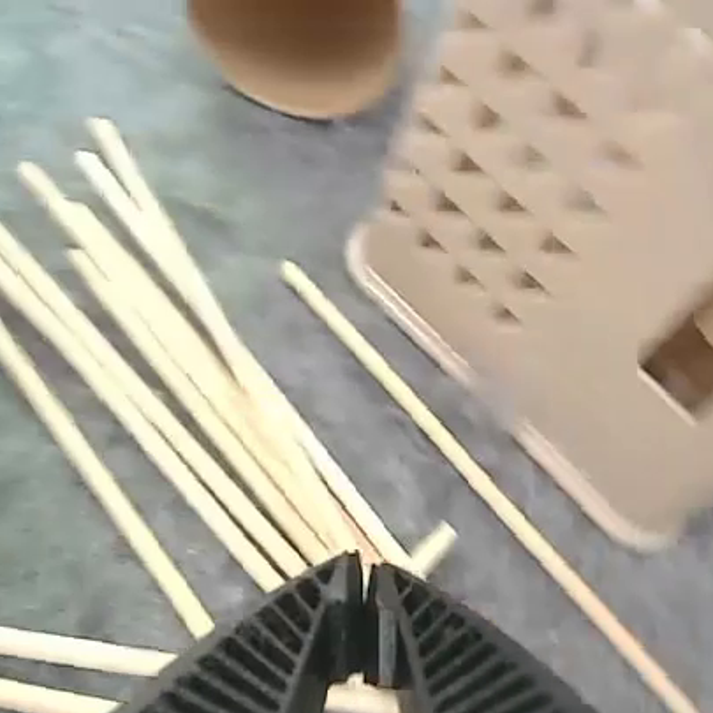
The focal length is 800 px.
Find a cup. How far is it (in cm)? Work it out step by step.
Location: (298, 43)
Opposite edges: (213, 60), (398, 60)
Apparent size = 398 − 213 = 185 px
Physical size ≈ 6.8 cm
Distance = focal length × physical size / apparent size = 800 × 6.8 / 185 = 29.4 cm
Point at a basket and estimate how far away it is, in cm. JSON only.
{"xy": [641, 264], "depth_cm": 19.6}
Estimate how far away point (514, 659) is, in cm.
9.8
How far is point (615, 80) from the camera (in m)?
0.17
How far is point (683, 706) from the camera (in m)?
0.23
